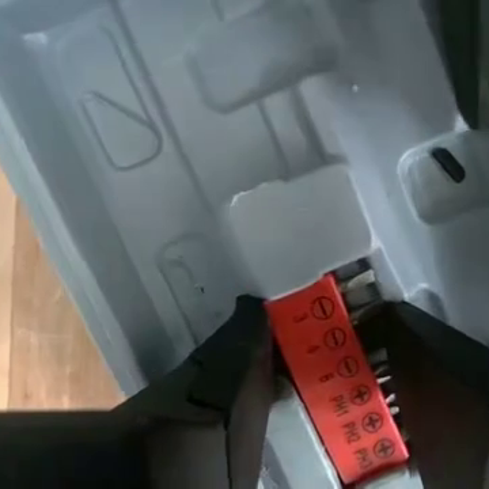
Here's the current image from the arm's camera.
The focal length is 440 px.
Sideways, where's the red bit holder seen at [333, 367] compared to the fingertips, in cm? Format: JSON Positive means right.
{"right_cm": -0.1}
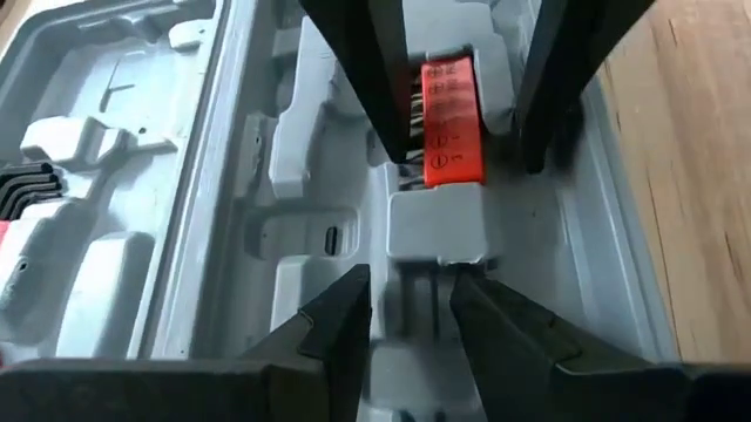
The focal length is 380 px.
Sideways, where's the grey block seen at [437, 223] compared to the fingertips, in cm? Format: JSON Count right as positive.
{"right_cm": 0.5}
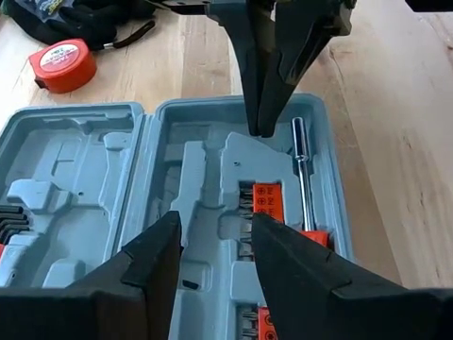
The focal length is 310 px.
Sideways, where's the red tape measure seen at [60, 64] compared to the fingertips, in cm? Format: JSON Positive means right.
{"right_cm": -13.5}
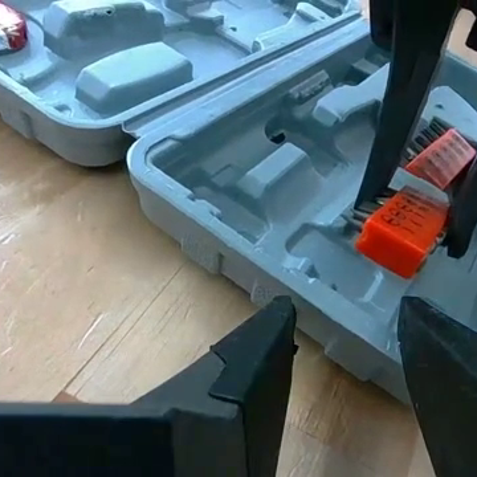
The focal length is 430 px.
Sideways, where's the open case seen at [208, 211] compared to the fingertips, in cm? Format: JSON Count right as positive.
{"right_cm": -3.8}
